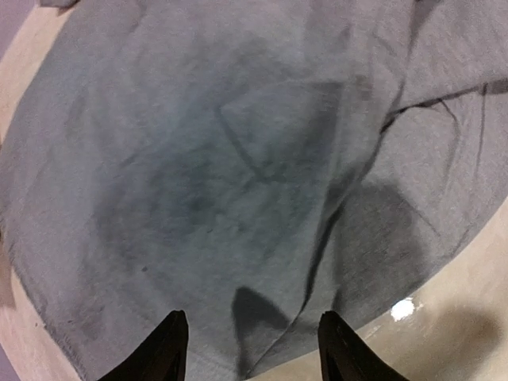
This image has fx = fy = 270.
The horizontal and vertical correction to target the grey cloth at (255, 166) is 1 mm right and 36 mm up.
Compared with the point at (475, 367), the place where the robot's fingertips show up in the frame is higher.
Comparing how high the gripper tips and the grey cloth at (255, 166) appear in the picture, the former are lower.
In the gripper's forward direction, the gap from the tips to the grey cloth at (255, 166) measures 73 mm.
